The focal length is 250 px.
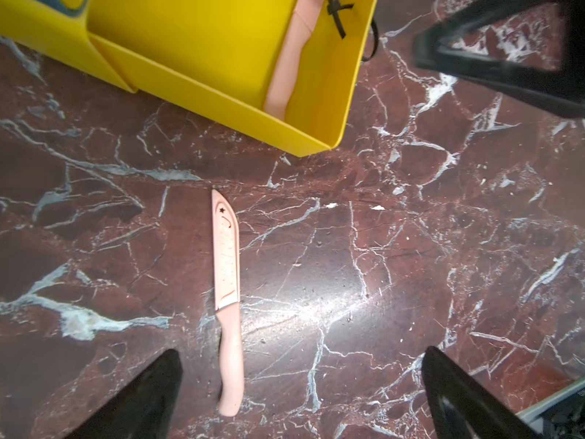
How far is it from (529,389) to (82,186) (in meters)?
0.562

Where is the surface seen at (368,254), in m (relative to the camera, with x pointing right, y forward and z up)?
(0.074, 0.236, -0.032)

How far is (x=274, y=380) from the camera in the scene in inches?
8.66

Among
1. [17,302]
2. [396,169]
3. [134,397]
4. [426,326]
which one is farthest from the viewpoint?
[426,326]

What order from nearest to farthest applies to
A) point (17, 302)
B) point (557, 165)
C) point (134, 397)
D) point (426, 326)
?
1. point (134, 397)
2. point (17, 302)
3. point (426, 326)
4. point (557, 165)

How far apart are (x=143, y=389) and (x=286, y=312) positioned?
0.494 feet

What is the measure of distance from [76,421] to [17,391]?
0.041 metres

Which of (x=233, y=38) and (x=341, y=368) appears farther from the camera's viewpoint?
(x=341, y=368)

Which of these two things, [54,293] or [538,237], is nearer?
[54,293]

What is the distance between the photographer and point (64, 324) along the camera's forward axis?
0.562 ft

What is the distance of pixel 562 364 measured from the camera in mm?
356

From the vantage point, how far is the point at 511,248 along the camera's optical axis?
29.7 centimetres

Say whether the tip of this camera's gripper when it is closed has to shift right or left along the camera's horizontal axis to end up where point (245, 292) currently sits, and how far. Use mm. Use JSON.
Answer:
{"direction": "left", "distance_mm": 42}

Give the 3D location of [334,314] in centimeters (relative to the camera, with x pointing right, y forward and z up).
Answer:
(4.0, 23.2, -8.5)

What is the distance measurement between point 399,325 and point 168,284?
0.738 feet

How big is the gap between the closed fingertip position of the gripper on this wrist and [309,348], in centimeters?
14.6

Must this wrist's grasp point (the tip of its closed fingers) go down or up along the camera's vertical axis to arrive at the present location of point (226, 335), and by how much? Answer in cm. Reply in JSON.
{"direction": "down", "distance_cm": 3.5}

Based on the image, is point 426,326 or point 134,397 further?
point 426,326

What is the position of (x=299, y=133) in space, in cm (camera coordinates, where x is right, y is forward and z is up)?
(0.4, 14.2, 4.7)

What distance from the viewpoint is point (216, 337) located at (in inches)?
7.95

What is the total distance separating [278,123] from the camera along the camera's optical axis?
13.9 cm

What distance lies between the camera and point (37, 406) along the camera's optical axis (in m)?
0.171

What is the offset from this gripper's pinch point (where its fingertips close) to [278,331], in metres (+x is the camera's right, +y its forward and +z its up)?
(-0.015, 0.121, -0.042)

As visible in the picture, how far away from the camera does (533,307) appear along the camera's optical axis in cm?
32.2

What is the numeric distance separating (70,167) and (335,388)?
275 millimetres

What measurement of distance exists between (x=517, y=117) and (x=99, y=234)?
0.428 m

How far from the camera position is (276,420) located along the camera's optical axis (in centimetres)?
22.4
